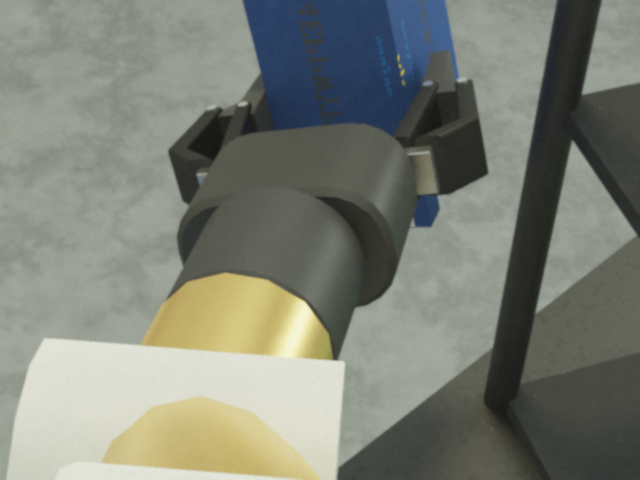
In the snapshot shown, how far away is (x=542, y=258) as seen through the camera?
75.8cm

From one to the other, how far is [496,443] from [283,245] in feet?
1.219

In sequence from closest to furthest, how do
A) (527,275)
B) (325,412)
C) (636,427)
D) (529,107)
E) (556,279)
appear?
(325,412) → (527,275) → (636,427) → (556,279) → (529,107)

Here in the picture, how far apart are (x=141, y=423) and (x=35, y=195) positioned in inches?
60.86

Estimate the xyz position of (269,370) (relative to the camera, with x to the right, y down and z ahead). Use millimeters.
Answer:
(-15, 38, 428)

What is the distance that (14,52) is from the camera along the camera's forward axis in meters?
2.109

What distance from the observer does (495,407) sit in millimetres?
850

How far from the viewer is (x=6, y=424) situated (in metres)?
1.656

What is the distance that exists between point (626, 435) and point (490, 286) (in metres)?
0.995

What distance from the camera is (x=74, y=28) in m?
2.152

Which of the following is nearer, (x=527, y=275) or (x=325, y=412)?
(x=325, y=412)

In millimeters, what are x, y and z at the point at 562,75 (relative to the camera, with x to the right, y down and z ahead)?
(111, -75, 666)

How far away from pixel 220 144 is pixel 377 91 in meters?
0.075

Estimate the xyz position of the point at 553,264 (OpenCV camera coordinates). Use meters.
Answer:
(0.298, 0.031, 1.853)

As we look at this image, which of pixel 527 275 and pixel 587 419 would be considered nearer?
pixel 527 275

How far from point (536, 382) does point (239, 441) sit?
0.519m

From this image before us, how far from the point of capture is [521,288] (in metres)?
0.773

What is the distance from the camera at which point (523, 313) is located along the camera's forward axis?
78.7 centimetres

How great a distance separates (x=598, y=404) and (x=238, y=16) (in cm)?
143.4

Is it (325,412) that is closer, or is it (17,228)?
(325,412)

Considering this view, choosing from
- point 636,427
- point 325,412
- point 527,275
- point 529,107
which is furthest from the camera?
point 529,107

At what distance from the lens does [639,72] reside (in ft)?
6.961

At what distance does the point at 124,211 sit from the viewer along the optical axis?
1.895 m
